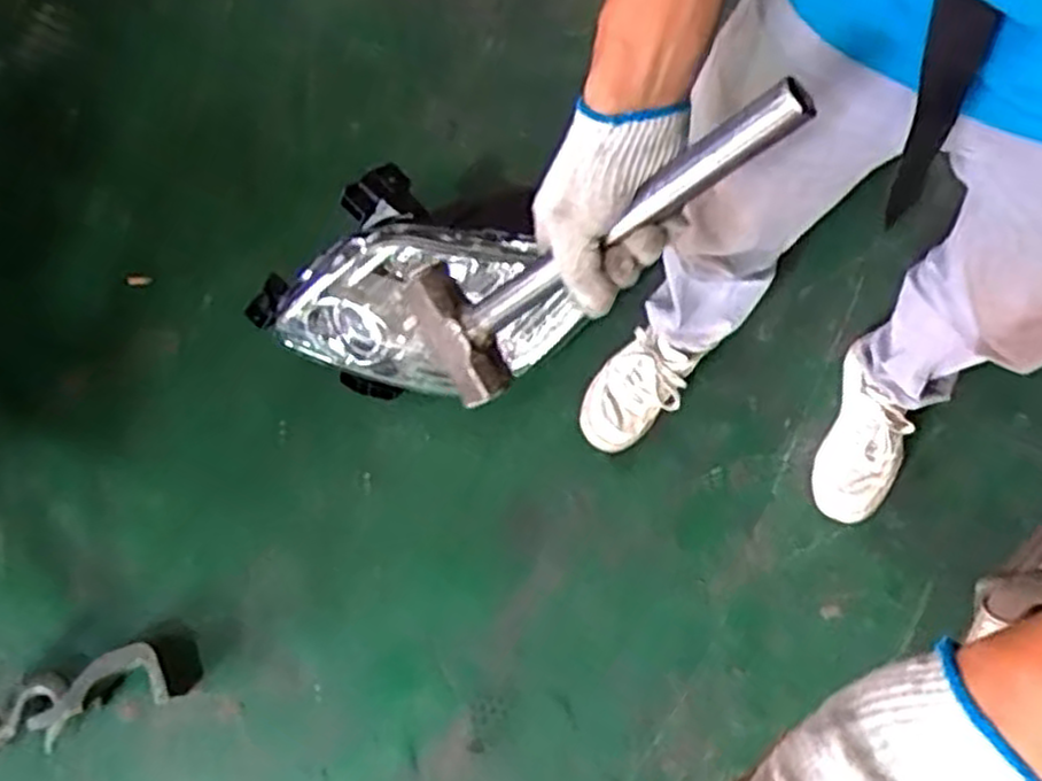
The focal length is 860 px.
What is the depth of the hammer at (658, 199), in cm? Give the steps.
Edge pixels: (416, 325), (813, 116)
True size across the line of sight ≈ 29.0 cm
Size in pixels = √((813 − 416)² + (325 − 116)²) = 449 px
Distance from the camera = focal length × true size / size in pixels = 860 × 29.0 / 449 = 55.5 cm
